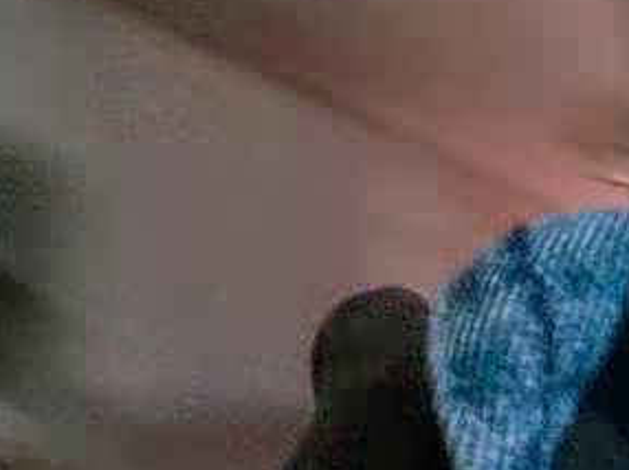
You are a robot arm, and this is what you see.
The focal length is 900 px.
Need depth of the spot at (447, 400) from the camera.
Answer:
Around 0.063 metres.
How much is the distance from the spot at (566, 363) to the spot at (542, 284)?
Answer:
Around 0.007 metres.
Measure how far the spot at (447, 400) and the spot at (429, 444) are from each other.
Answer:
Around 0.004 metres.
